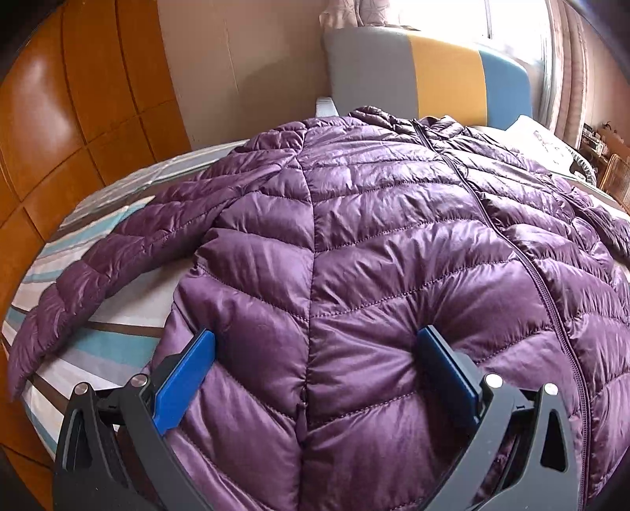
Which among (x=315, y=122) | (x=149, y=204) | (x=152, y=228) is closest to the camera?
(x=152, y=228)

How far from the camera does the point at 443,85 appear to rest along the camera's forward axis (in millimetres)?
692

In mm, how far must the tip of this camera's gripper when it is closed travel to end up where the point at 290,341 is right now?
34

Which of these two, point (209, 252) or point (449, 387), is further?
point (209, 252)

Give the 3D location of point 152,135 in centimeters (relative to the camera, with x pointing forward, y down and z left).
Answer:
(90.6, -63.5, 80.5)

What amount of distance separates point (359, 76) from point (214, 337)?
1.003 meters

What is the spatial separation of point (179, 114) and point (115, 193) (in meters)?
1.077

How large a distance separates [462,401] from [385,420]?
0.030 metres

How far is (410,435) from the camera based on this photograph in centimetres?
6.8

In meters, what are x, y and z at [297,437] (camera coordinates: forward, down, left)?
(0.076, 0.068, 0.006)

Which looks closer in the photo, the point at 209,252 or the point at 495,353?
the point at 495,353

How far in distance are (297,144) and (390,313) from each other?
0.205 meters

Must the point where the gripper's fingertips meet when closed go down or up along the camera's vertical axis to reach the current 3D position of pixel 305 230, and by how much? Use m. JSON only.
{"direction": "up", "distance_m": 0.053}

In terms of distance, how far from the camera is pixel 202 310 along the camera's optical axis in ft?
0.355

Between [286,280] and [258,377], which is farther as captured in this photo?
[286,280]

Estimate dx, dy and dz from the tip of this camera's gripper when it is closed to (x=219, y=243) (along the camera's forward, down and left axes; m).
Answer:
(0.007, -0.045, 0.055)

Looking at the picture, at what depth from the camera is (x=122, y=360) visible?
0.381 ft

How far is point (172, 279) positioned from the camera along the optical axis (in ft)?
0.539

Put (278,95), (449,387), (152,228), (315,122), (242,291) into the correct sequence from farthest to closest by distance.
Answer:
(278,95)
(315,122)
(152,228)
(242,291)
(449,387)

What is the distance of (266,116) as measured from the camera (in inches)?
44.51

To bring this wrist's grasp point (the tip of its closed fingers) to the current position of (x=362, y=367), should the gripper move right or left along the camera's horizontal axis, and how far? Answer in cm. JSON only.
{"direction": "right", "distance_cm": 2.0}

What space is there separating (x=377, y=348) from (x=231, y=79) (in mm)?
1412

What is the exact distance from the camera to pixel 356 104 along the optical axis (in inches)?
31.37

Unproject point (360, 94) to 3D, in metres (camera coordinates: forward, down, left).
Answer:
(0.773, -0.647, -0.182)

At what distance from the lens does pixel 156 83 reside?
2.679 ft

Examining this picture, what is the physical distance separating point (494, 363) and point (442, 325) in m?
0.033

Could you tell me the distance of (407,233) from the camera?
0.138m
